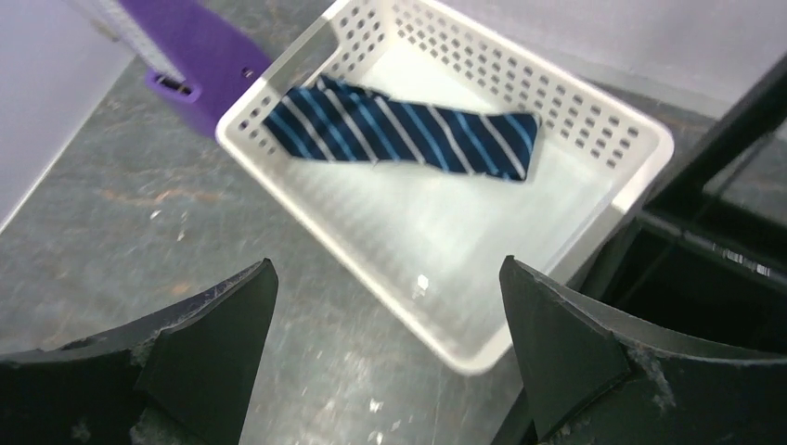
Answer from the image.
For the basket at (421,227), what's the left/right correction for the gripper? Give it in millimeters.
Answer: right by 29 mm
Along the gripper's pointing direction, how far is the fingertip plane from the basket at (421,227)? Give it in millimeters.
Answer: 145 mm
